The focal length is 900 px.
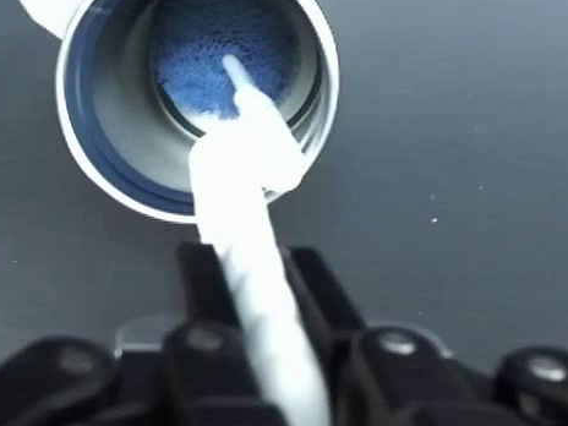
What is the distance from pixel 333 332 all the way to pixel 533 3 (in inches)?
15.18

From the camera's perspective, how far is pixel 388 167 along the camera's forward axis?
505mm

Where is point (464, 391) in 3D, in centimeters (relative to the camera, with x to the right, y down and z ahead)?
(2.2, 2.3, 12.3)

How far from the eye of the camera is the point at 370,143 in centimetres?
50.3

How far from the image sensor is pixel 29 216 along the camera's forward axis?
514 mm

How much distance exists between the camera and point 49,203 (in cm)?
51.2

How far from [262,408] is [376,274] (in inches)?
16.29

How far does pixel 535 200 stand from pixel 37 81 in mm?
276

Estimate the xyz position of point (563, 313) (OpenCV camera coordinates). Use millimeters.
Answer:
(143, 53, 520)

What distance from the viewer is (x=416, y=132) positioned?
1.645ft

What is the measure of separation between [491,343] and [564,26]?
170mm

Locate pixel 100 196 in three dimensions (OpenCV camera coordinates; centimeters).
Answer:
(-10.5, -1.0, 51.0)

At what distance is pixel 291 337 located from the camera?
0.149m

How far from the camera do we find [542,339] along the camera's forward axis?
52.2 centimetres

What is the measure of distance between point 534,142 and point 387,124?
73mm

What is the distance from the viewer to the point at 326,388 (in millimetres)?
144

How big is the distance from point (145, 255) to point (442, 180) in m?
0.167

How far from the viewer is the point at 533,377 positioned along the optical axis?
129 millimetres
